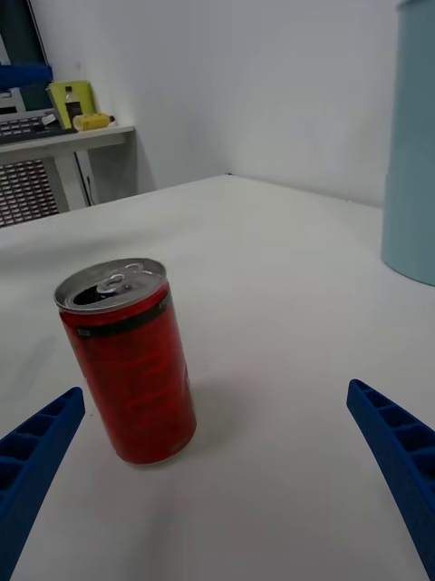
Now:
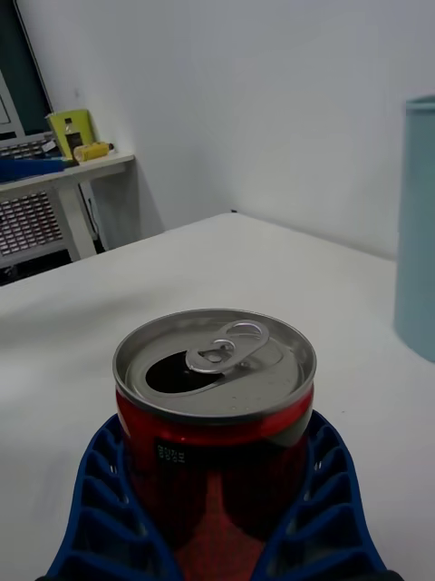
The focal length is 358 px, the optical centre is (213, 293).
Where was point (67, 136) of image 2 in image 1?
[67, 105]
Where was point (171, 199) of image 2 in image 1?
[169, 169]
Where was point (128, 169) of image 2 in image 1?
[127, 141]
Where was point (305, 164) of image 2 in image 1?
[302, 118]
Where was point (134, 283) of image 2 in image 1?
[124, 228]
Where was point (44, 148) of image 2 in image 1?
[44, 121]
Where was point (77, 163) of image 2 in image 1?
[75, 131]
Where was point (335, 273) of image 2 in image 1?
[325, 219]
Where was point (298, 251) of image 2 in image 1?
[290, 203]
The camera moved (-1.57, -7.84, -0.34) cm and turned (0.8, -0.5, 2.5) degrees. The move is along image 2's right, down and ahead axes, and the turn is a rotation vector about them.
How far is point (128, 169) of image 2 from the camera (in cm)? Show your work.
In image 1: (127, 141)
Lens distortion: small
Without the rotation = (127, 141) rotated by (-0.8, 0.5, -2.5) degrees = (124, 151)
Shift in y = 151 − 169 = -18 px
Pixels from centre = 151 − 293 = -142 px
Depth = (focal length × move down − pixels from centre × move ahead) ÷ shift = (358 × (-7.84) − (-142) × (-0.34)) ÷ (-18) = (-2806.72 − 48.28) ÷ (-18) = -2855 ÷ (-18) = 158.6 cm
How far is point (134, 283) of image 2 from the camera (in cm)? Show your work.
In image 1: (124, 228)
Lens distortion: small
Without the rotation = (124, 228) rotated by (-0.8, 0.5, -2.5) degrees = (125, 237)
Shift in y = 237 − 283 = -46 px
Pixels from centre = 237 − 293 = -56 px
Depth = (focal length × move down − pixels from centre × move ahead) ÷ shift = (358 × (-7.84) − (-56) × (-0.34)) ÷ (-46) = (-2806.72 − 19.04) ÷ (-46) = -2825.76 ÷ (-46) = 61.4 cm
